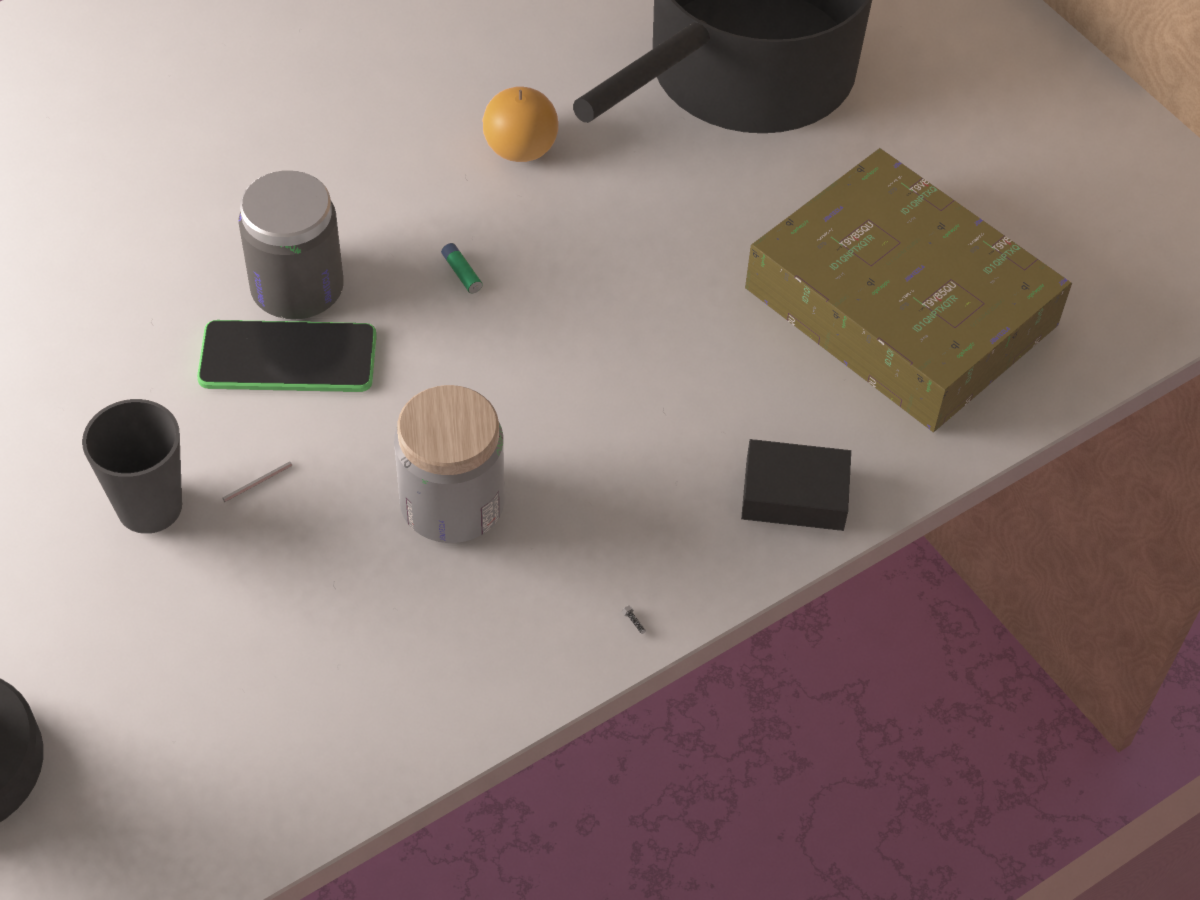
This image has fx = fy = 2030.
Query: Find the distance between the battery at column 461, row 268 and the camera. Use meters. Reply in plain English.
Result: Relative to the camera, the battery at column 461, row 268 sits at a depth of 1.74 m.
Query: What distance separates the box at column 796, row 485 from the camera (meters)? Reply in plain English.
Result: The box at column 796, row 485 sits 1.60 m from the camera.
Query: Now determine: the point at column 568, row 418 or the point at column 5, row 870, which is farther from the camera? Reply in plain English.
Result: Out of the point at column 568, row 418 and the point at column 5, row 870, the one further from the camera is the point at column 568, row 418.
Query: I'm checking: the point at column 519, row 90 further than 0.9 m from the camera? Return a boolean.
Result: True
